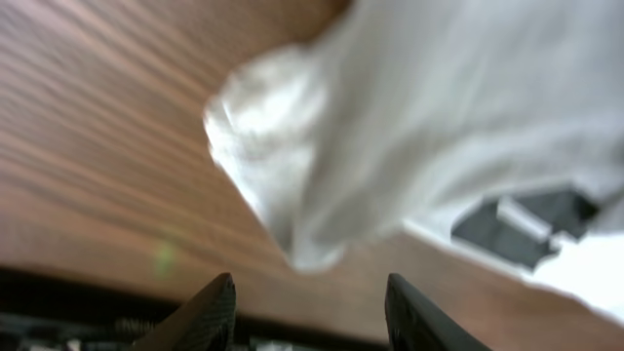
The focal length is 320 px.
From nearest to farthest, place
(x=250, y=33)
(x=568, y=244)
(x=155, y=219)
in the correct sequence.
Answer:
1. (x=250, y=33)
2. (x=155, y=219)
3. (x=568, y=244)

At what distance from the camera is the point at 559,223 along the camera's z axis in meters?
0.164

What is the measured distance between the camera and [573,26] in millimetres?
85

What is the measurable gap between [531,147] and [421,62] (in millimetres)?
63

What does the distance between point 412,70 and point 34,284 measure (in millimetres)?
279

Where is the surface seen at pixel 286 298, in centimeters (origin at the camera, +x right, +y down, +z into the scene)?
(-2.2, 10.1, 26.0)

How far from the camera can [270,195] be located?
0.480 ft

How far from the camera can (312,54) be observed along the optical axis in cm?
9.2

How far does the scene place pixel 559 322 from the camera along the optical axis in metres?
0.326

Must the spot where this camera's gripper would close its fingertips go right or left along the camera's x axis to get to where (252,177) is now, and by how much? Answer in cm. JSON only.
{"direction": "left", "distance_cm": 2.5}

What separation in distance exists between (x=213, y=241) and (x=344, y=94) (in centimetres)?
12.2

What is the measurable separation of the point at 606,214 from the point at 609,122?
7.3 centimetres

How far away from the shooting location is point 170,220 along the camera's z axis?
16.4 cm

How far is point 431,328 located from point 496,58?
0.078 metres

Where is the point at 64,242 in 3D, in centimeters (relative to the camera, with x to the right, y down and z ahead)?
(-14.5, 3.9, 18.3)

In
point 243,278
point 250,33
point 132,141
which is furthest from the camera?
point 243,278

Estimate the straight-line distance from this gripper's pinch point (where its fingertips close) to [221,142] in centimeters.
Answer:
6.2

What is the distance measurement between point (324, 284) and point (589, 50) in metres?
0.199

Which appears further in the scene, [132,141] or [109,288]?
[109,288]

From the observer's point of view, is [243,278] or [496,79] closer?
[496,79]

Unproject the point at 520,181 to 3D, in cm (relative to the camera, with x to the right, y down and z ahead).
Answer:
(9.1, 0.3, 13.7)

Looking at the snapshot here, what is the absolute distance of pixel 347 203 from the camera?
0.149 meters

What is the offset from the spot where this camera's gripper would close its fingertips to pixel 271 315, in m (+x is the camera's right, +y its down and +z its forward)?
(-0.038, 0.098, 0.202)

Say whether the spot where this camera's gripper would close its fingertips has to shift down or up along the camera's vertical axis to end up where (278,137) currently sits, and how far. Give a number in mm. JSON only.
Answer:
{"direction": "up", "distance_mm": 48}

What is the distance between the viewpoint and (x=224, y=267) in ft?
0.694

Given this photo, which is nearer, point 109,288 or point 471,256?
point 471,256

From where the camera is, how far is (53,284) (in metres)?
0.226
